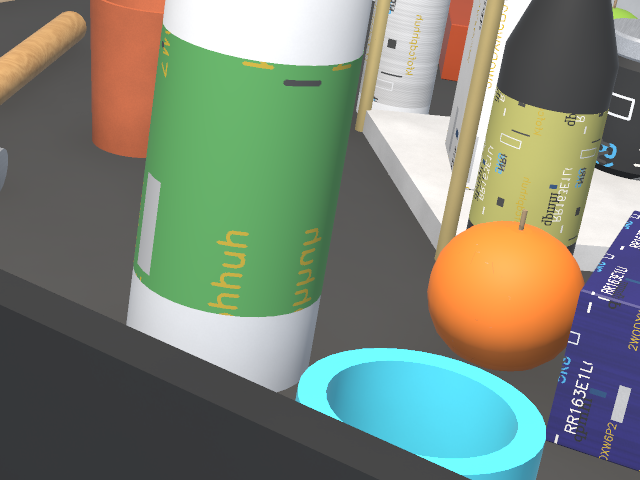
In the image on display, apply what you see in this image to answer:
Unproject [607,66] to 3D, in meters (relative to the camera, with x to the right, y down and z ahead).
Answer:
(0.146, -0.088, 0.747)

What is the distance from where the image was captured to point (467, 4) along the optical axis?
50.15 inches

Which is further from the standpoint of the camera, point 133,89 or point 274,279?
point 133,89

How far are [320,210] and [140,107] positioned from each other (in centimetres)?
29.7

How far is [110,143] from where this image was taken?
3.023 ft

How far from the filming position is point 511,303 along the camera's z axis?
26.89 inches

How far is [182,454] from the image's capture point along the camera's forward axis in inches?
17.44

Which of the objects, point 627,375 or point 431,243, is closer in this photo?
point 627,375

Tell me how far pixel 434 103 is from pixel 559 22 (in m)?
0.406

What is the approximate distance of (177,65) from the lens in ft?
2.013

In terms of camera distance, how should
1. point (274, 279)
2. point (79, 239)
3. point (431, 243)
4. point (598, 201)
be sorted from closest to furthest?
point (274, 279) → point (79, 239) → point (431, 243) → point (598, 201)

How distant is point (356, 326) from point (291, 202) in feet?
0.448

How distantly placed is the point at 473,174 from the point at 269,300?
30.3 cm

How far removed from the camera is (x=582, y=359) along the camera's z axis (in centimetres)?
64.5

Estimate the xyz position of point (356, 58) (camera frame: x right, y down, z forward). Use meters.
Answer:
(0.016, -0.077, 0.624)

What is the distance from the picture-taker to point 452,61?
1207 mm

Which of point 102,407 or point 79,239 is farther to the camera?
point 79,239

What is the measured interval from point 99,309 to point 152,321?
70 mm

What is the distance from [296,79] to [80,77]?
0.489m

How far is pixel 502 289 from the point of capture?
2.243 ft

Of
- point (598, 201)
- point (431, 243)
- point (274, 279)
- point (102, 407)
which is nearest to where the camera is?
point (102, 407)

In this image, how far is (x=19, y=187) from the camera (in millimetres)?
846

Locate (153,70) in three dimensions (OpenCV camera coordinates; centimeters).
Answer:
(-10.2, -10.3, 89.6)
